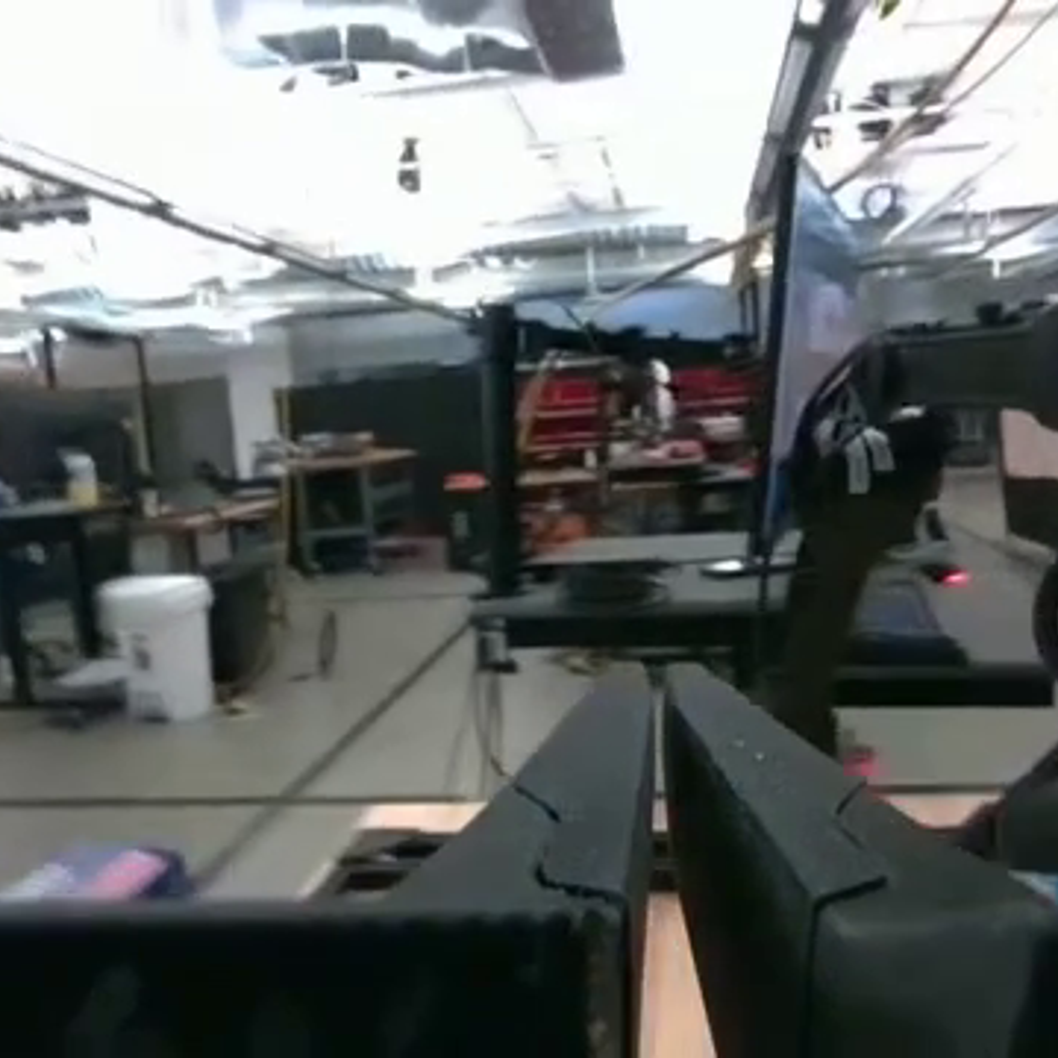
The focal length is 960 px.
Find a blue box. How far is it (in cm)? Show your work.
Location: (101, 871)
Opposite edges: (33, 872), (186, 872)
Apparent span = 186 − 33 = 153 px
Real span ≈ 4.2 cm
Depth = focal length × real span / apparent span = 960 × 4.2 / 153 = 26.4 cm
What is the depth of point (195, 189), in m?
4.929
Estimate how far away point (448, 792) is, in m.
3.211
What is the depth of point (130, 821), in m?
3.084
